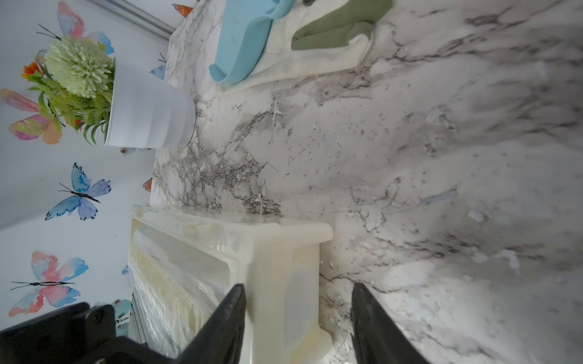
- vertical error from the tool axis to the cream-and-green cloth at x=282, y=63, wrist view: up by 94 millimetres
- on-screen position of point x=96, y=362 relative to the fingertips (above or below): below
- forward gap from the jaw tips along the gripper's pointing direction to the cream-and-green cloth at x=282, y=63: 156 millimetres
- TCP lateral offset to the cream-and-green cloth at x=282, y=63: left by 12 millimetres
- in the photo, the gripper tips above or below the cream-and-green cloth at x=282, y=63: below
